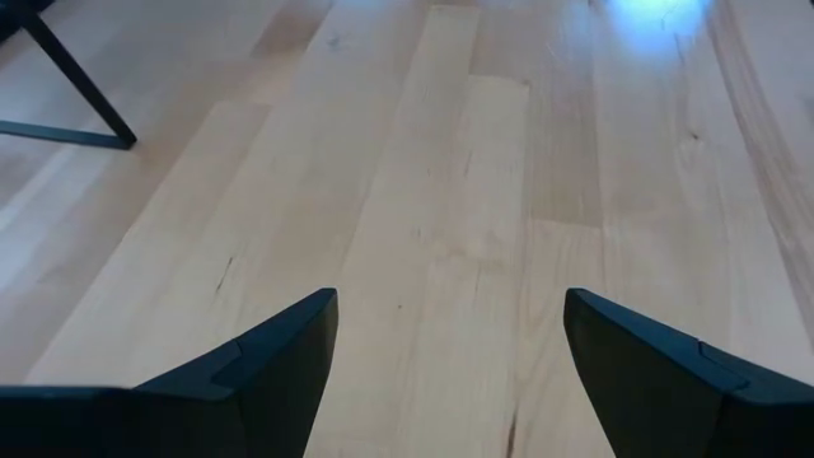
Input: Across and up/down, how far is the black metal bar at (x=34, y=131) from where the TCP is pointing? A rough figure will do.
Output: 289mm left, then 23mm up
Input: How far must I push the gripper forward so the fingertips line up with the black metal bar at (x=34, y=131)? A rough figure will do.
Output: 212mm
